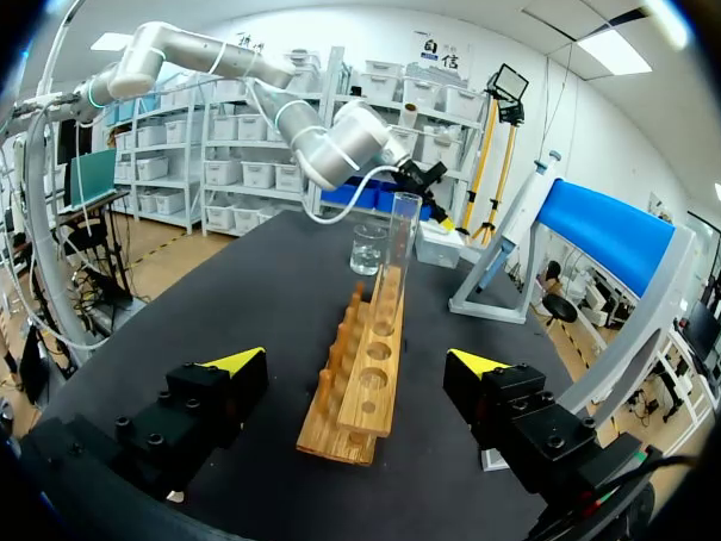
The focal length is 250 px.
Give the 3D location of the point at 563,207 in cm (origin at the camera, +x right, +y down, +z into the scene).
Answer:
(24.5, -7.4, 22.4)

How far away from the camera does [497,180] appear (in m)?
2.046

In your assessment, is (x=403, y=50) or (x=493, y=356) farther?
(x=403, y=50)

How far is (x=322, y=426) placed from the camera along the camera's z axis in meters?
0.197

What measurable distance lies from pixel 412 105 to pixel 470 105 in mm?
483

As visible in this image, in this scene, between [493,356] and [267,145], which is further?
[267,145]

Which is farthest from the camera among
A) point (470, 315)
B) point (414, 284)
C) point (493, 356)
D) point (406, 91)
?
point (406, 91)

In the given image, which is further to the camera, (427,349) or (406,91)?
(406,91)

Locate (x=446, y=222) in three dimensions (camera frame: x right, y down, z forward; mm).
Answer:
(209, -117, 581)

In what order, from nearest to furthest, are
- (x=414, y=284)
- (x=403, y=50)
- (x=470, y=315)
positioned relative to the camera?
(x=470, y=315), (x=414, y=284), (x=403, y=50)

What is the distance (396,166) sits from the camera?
525 millimetres

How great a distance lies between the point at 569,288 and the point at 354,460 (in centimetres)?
279.0

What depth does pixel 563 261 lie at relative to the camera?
2.115m

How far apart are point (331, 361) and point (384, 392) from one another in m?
0.108

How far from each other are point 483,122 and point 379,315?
188.5 cm

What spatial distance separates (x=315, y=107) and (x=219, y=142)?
91.9cm

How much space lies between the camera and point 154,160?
78.93 inches

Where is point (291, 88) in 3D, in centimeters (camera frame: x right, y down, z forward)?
(-55.4, -145.8, 158.1)

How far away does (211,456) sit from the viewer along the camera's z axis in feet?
0.488

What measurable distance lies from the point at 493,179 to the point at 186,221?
3145mm

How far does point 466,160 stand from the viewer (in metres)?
1.942

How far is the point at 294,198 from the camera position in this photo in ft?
6.383

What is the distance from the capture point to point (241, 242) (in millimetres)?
537
